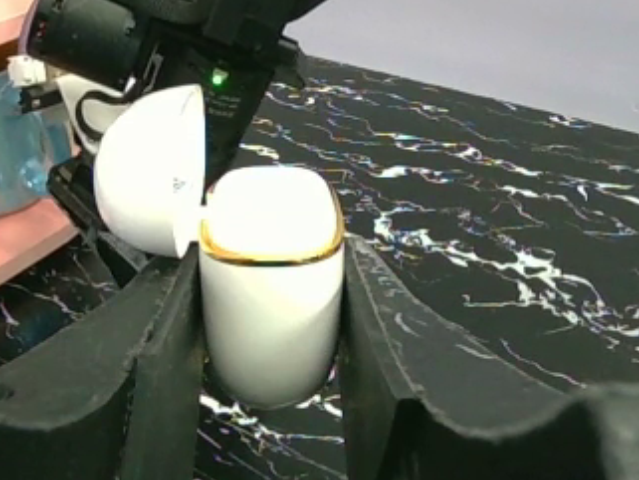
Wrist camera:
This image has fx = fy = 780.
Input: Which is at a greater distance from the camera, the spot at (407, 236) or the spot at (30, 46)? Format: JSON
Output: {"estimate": "spot at (407, 236)"}
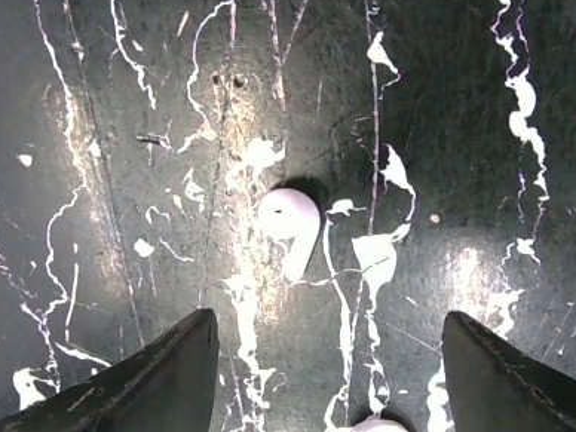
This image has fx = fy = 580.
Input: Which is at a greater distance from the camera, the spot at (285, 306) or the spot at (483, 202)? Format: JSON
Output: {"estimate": "spot at (285, 306)"}
